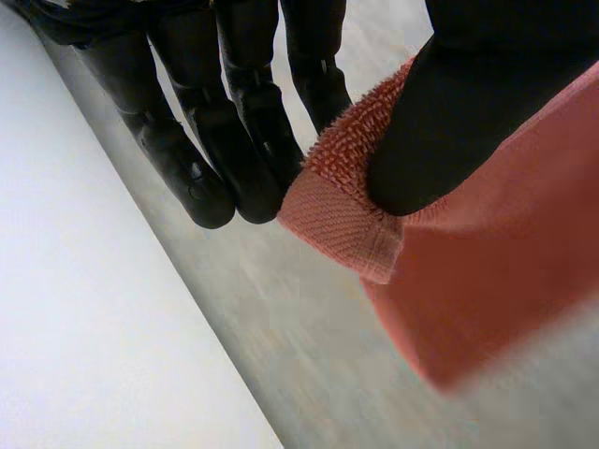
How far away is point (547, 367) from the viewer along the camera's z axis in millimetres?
469

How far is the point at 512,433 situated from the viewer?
49.5 cm

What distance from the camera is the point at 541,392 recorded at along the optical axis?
1.553 ft

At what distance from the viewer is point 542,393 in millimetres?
474

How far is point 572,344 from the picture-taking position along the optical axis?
451 mm

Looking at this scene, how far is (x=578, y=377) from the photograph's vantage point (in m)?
0.450

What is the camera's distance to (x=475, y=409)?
517 mm

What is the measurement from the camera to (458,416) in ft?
1.729
